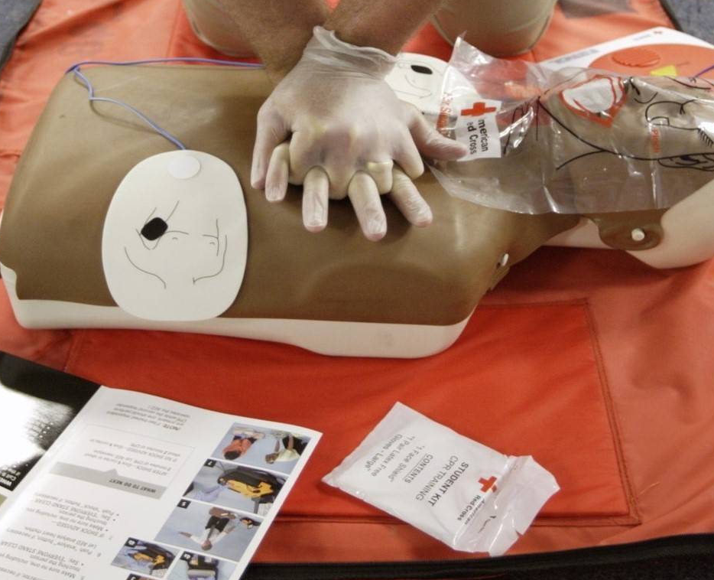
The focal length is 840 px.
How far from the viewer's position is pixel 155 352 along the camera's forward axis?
892 mm

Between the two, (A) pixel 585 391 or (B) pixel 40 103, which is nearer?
(A) pixel 585 391

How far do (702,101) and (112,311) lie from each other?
64cm

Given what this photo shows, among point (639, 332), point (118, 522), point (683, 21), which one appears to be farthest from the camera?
point (683, 21)

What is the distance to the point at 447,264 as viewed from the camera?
0.79 metres

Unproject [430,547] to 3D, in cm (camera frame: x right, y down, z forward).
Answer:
(7, 23, 75)

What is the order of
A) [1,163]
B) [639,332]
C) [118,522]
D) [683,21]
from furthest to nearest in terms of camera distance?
[683,21] → [1,163] → [639,332] → [118,522]

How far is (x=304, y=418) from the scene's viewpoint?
841mm

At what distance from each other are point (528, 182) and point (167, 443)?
0.44 m

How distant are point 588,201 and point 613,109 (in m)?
0.10

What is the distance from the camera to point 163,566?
0.71 m

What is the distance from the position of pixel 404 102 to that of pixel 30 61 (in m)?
0.72

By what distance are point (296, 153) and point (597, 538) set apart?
0.44 m

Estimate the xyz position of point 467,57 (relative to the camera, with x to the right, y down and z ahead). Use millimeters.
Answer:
(136, -287, 1034)

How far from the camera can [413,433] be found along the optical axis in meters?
0.82

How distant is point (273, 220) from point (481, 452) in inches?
11.7

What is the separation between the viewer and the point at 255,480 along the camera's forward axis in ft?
2.53

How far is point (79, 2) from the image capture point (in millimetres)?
1371

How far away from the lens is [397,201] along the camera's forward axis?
784mm

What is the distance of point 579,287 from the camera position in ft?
3.10

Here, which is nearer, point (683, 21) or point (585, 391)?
point (585, 391)

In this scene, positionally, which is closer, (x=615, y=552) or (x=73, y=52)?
(x=615, y=552)

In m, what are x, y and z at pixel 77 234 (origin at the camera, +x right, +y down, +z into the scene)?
(-0.27, -0.05, 0.82)
